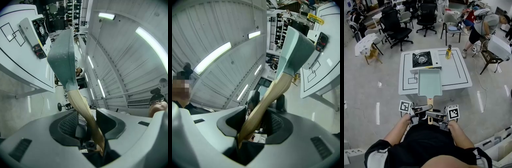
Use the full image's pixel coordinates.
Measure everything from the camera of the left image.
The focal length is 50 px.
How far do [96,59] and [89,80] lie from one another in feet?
7.29

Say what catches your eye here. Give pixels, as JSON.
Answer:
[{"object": "handle", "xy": [82, 108]}]

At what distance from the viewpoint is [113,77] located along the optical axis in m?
2.30

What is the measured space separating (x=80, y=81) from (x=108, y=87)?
296.9cm

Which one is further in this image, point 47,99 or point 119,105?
point 119,105

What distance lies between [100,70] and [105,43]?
5.656 feet

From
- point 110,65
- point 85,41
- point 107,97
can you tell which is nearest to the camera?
point 110,65

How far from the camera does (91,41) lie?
10.084 feet

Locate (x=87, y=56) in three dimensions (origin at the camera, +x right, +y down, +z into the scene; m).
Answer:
(0.280, -2.627, 4.436)

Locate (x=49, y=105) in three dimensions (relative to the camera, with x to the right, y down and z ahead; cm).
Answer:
(-126.8, 77.4, 155.4)

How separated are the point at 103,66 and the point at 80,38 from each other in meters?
4.62

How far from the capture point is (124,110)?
179.7 cm

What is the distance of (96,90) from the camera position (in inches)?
180.81

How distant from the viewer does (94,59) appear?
150.35 inches

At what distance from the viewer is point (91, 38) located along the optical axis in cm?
276.7

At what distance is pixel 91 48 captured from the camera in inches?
137.98

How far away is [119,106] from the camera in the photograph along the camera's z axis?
2.11 m

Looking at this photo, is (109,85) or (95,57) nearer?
(109,85)
